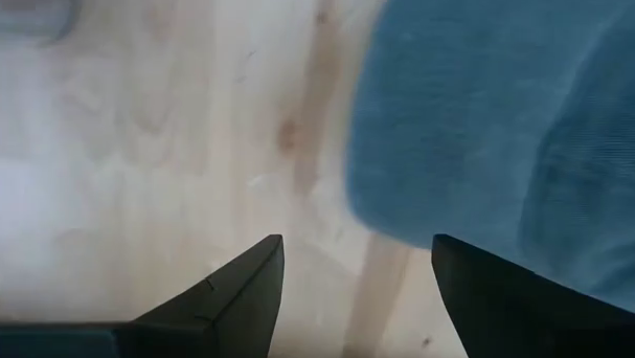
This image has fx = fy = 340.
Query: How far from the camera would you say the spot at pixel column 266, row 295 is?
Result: 9 cm
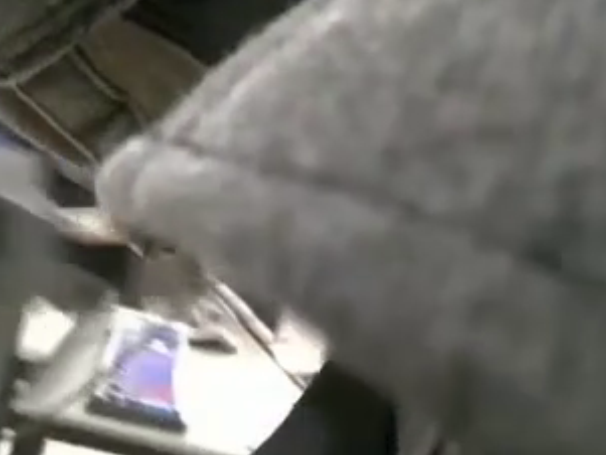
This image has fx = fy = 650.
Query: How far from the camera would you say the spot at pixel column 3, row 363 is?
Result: 63 cm
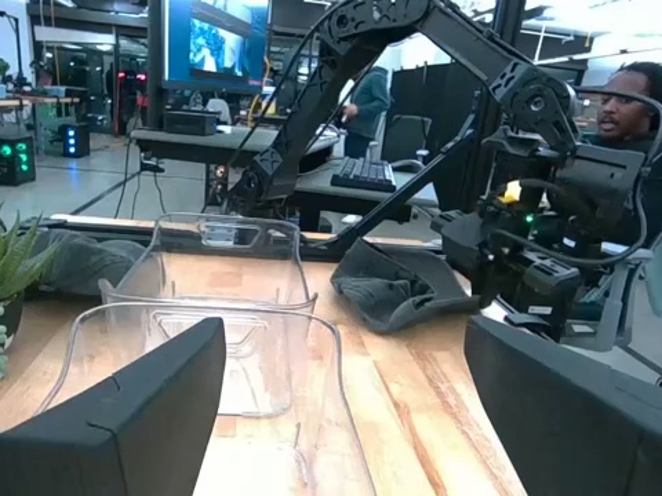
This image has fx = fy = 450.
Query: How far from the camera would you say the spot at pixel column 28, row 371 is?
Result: 37 cm
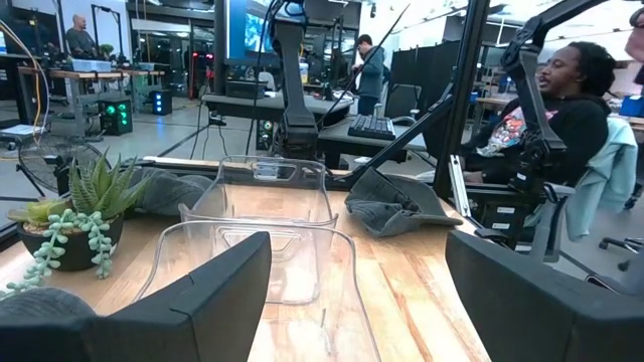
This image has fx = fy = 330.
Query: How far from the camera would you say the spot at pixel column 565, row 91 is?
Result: 151 cm
